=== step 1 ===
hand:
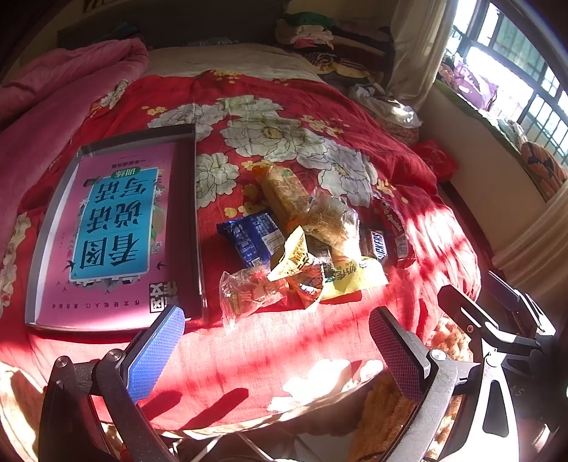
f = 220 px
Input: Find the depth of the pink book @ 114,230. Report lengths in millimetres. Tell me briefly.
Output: Close to 209 millimeters.
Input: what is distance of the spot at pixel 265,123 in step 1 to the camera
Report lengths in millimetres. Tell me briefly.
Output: Roughly 387 millimeters.
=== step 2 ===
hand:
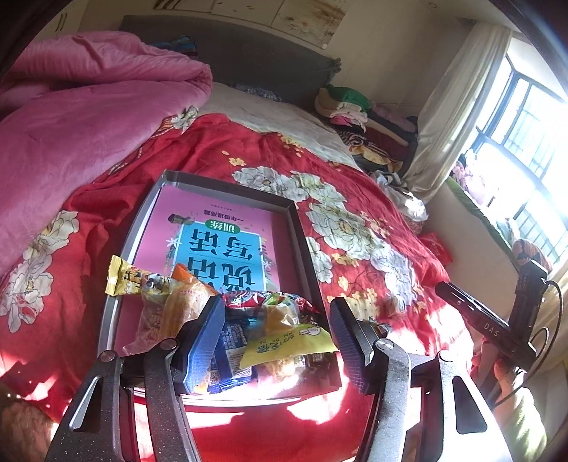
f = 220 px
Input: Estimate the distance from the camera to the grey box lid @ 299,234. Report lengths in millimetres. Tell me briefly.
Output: Depth: 338 millimeters.
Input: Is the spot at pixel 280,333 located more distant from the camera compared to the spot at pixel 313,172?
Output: no
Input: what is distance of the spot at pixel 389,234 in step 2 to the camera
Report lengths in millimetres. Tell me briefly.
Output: Approximately 520 millimeters.
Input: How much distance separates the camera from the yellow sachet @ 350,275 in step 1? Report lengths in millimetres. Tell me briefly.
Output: The depth is 226 millimeters.
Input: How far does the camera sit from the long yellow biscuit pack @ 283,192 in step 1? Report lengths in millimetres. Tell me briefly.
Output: It's about 248 millimeters away.
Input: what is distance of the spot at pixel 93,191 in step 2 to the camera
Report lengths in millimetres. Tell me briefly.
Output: I'd say 221 millimeters.
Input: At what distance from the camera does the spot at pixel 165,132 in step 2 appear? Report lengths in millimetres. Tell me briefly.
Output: Looks like 418 millimeters.
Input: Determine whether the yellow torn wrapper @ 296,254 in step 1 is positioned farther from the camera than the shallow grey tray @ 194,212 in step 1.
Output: no
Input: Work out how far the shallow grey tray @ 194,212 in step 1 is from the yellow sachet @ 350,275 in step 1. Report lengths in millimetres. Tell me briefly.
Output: Looks like 177 millimeters.
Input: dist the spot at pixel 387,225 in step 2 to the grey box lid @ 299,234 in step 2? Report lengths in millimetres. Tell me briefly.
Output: About 338 millimeters apart.
